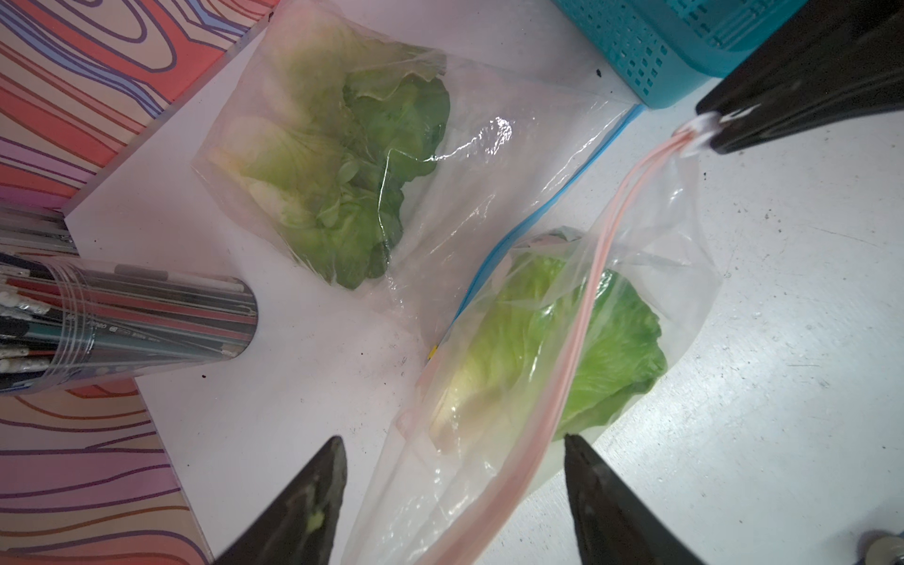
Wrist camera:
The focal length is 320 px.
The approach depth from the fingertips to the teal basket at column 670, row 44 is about 171 millimeters.
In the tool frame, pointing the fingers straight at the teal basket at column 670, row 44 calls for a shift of 133 millimeters right and 120 millimeters up.
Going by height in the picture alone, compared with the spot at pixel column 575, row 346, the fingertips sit lower.
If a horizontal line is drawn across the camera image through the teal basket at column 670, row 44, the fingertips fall below it.
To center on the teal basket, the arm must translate right.
